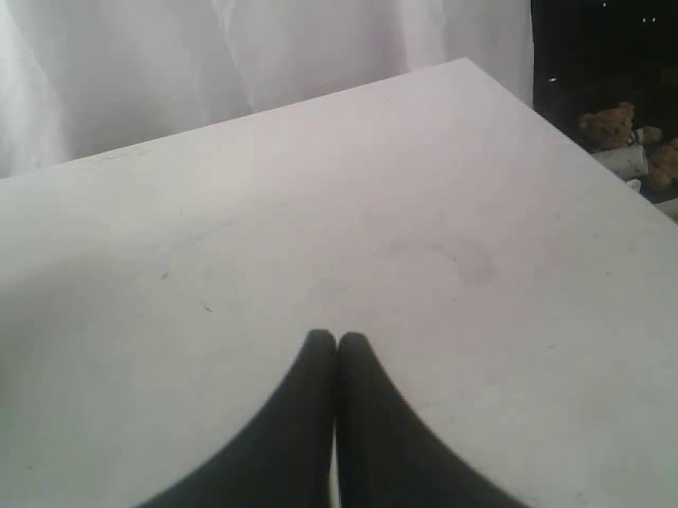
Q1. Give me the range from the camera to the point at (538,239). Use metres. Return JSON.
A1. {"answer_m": 0.384}

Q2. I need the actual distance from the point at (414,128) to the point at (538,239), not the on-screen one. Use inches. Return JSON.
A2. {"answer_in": 8.8}

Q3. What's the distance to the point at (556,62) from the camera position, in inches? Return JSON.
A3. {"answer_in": 74.1}

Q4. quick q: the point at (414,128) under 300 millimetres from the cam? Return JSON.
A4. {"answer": false}

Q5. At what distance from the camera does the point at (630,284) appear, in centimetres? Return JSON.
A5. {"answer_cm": 33.3}

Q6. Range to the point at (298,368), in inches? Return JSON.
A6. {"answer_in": 3.9}

